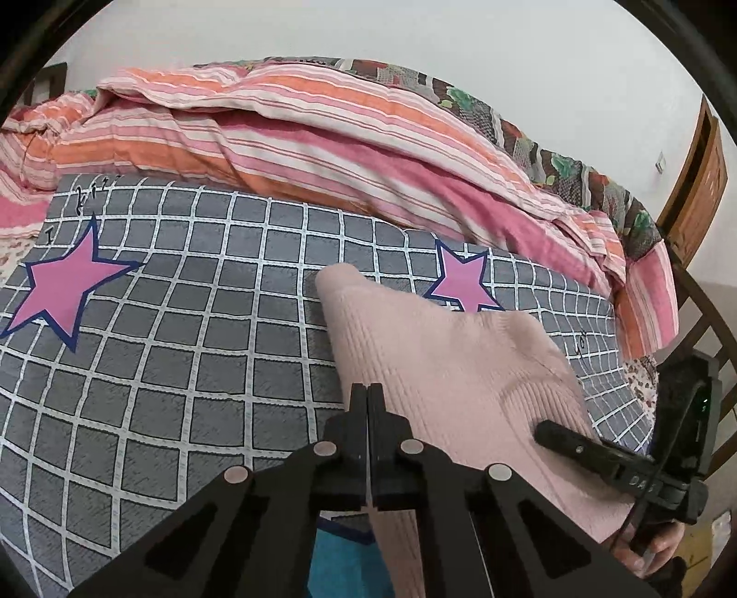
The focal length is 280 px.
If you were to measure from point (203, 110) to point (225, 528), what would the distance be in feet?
1.256

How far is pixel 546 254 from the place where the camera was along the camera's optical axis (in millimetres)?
396

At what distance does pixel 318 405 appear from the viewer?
0.189 m

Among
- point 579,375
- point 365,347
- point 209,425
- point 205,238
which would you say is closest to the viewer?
point 209,425

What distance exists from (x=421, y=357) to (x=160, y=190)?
318 mm

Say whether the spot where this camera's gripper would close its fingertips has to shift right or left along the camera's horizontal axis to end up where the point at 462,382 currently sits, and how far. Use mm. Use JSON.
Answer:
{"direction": "right", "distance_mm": 68}

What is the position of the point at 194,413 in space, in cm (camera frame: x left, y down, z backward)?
(10.7, 6.0, -14.9)

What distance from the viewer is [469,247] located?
355 millimetres

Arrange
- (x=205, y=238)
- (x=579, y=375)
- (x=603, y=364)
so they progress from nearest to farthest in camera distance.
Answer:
(x=205, y=238) < (x=579, y=375) < (x=603, y=364)

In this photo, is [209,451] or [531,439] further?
[531,439]

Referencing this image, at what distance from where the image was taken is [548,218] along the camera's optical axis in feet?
1.263

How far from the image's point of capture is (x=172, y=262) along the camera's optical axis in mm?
234

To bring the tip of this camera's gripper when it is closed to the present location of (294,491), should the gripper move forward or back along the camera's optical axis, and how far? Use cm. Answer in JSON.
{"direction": "back", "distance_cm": 6.9}

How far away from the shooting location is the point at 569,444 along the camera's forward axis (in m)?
0.141

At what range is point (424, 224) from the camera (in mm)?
354

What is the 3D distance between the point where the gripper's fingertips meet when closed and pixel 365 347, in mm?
59

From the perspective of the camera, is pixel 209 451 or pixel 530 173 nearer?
pixel 209 451

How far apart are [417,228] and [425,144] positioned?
114mm

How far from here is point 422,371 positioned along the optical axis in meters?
0.179

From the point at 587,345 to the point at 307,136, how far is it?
52.9 cm

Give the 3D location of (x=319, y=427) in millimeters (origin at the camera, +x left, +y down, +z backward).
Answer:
(30, 71, -176)

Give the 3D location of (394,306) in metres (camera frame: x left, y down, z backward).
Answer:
(-0.025, -0.011, -0.231)

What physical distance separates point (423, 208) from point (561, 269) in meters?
0.290

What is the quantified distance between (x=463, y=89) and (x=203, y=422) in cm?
64.1

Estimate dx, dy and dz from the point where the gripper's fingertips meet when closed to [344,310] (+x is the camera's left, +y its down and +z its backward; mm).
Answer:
(15, -42, -87)

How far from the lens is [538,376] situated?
196 mm

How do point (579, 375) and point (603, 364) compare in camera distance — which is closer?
point (579, 375)
